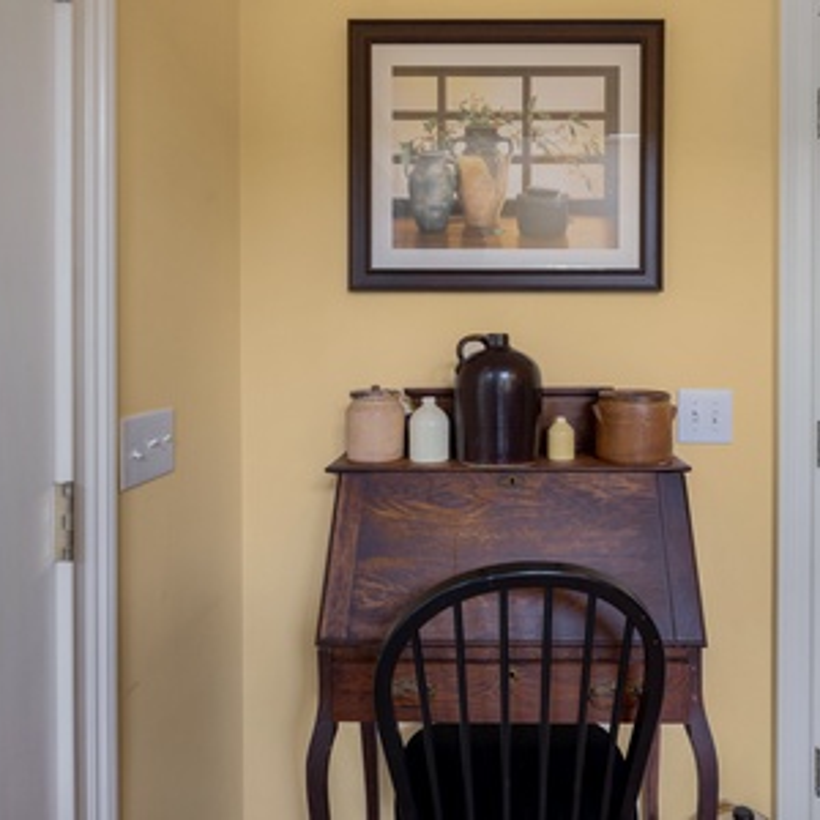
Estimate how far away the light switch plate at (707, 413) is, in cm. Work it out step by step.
Endpoints: (677, 416), (733, 416)
True size ≈ 12.7 cm
Size in the image = 733 − 677 = 56 px
Focal length ≈ 770 px
Depth = focal length × true size / size in the image = 770 × 12.7 / 56 = 174.6 cm
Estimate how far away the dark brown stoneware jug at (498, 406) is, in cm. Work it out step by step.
Endpoints: (498, 333), (498, 463)
True size ≈ 25.2 cm
Size in the image = 463 − 333 = 130 px
Depth = focal length × true size / size in the image = 770 × 25.2 / 130 = 149.3 cm
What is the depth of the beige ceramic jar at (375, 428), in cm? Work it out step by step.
Endpoints: (375, 385), (375, 462)
True size ≈ 15.6 cm
Size in the image = 462 − 385 = 77 px
Depth = focal length × true size / size in the image = 770 × 15.6 / 77 = 156.0 cm
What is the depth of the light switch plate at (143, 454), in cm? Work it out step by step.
Endpoints: (146, 411), (145, 483)
True size ≈ 12.0 cm
Size in the image = √((146 − 145)² + (483 − 411)²) = 72 px
Depth = focal length × true size / size in the image = 770 × 12.0 / 72 = 128.3 cm
